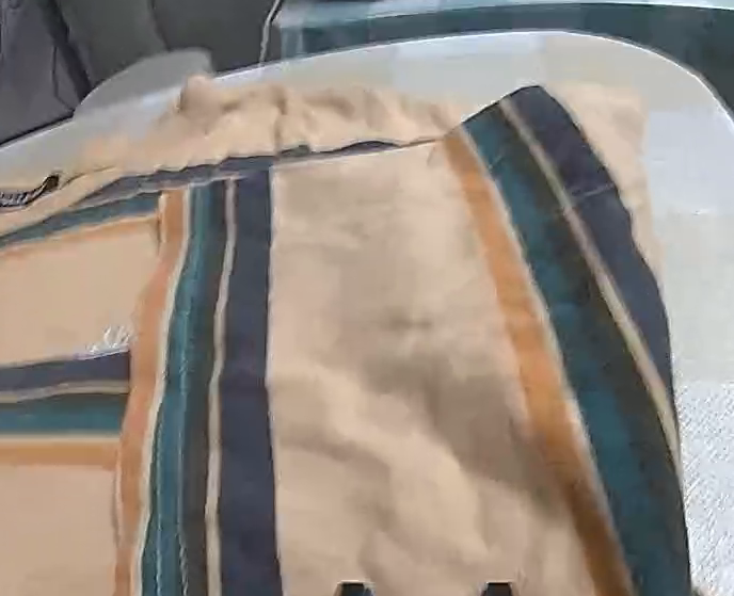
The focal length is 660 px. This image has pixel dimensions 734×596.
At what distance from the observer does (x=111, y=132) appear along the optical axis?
1.088 feet

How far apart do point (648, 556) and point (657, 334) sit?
5.6 centimetres

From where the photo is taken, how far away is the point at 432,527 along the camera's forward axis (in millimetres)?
141

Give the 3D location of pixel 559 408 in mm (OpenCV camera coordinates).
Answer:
(44, 25, 144)

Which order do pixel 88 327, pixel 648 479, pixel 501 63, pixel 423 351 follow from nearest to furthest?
pixel 648 479 < pixel 423 351 < pixel 88 327 < pixel 501 63

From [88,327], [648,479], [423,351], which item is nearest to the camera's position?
[648,479]

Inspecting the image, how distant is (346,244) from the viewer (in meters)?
0.211

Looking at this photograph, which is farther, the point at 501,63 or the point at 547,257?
the point at 501,63

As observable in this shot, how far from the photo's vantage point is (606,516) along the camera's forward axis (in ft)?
0.410

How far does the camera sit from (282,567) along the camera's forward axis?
143 millimetres

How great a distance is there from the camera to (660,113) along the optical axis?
27.0 centimetres

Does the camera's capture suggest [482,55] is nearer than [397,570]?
No

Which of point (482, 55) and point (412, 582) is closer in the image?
point (412, 582)

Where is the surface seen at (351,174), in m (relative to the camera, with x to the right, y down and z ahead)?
(-0.006, -0.048, 0.248)

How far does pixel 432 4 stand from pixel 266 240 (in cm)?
59.2

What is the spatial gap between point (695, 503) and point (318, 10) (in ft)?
2.486

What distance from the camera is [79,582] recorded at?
0.495ft

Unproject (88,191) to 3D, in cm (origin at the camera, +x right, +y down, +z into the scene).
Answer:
(-13.0, -5.5, 28.7)

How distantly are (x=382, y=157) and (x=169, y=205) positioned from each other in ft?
0.285

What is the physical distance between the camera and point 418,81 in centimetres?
31.3

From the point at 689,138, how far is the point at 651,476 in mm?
184

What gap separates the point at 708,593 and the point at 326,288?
13.6 centimetres

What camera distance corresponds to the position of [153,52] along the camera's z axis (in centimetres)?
145.3
